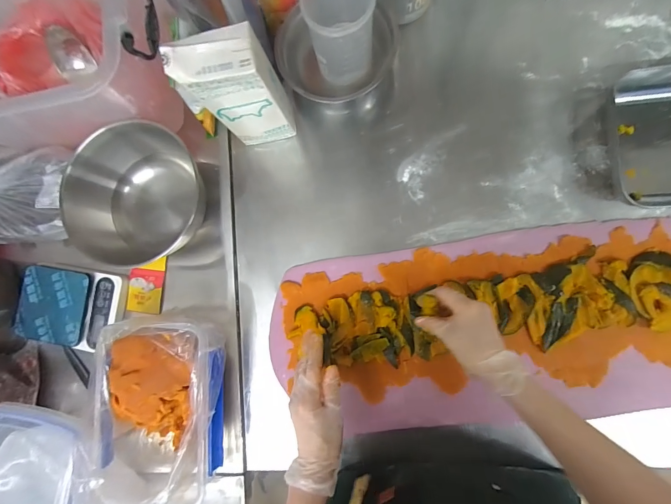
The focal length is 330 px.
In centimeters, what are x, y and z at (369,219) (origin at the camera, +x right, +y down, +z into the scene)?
(5.6, -5.4, 53.7)

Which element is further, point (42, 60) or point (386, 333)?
point (42, 60)

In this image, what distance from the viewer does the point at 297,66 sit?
0.537 meters

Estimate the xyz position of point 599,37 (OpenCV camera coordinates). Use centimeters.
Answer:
(41.0, -33.2, 50.5)

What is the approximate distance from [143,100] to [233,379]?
447 mm

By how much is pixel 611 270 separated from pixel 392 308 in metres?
0.319

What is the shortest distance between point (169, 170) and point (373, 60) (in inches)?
15.21

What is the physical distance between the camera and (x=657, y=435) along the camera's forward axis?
54.1cm

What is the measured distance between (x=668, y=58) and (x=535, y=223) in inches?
12.34

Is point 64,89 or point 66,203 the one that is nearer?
point 66,203

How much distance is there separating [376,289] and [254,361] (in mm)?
296

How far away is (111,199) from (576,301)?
29.22 inches

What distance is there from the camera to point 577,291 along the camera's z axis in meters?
0.468

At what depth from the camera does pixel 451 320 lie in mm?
407

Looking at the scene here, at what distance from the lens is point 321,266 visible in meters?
0.536

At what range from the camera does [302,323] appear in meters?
0.514

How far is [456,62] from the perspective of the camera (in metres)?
0.685

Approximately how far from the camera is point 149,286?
0.563 m

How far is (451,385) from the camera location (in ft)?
1.578

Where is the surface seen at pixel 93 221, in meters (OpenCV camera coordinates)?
(-0.389, -0.049, 0.522)

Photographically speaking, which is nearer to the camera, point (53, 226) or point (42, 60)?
point (53, 226)
